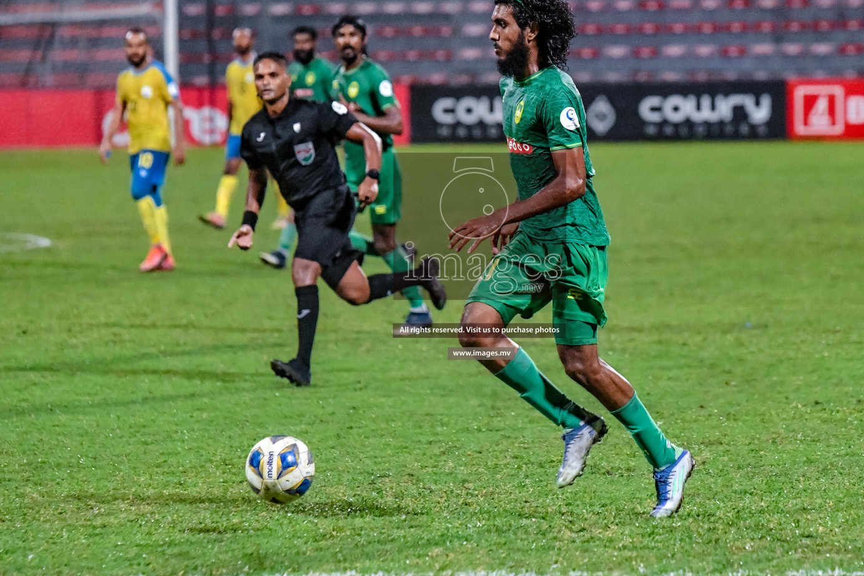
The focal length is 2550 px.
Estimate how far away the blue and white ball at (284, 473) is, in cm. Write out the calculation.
Edges: (245, 469), (315, 469)
Physical size ≈ 27.7 cm
Size in pixels = 315 - 245 = 70 px
Distance = focal length × physical size / size in pixels = 2550 × 27.7 / 70 = 1009.1 cm
